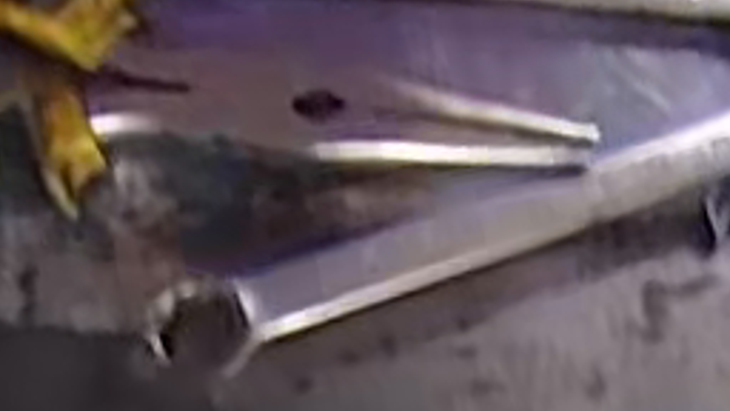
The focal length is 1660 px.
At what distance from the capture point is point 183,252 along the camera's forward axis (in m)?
0.354

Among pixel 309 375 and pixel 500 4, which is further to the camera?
pixel 500 4

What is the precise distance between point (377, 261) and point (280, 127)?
0.034 metres

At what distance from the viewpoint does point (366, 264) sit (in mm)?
337

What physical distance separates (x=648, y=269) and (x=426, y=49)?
7.0 cm

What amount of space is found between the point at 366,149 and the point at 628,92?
6.2 cm

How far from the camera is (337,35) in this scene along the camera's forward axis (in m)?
0.370

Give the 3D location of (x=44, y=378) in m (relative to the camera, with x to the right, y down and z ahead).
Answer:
(-0.063, 0.034, 0.343)

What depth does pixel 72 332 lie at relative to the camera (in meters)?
0.348

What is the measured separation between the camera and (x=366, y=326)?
1.122 feet

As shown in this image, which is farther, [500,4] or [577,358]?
[500,4]

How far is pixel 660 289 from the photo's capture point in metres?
0.342

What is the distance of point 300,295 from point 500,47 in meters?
0.075

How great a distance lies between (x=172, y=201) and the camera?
14.08 inches

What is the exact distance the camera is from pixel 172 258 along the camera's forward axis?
354mm

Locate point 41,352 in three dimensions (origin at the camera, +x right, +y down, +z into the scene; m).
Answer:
(-0.064, 0.029, 0.346)

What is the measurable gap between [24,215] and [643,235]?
0.130 meters

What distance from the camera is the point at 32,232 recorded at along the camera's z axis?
0.357 metres

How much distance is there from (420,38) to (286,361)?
0.080 metres

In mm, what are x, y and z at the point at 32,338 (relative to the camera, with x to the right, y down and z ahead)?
(-66, 26, 347)
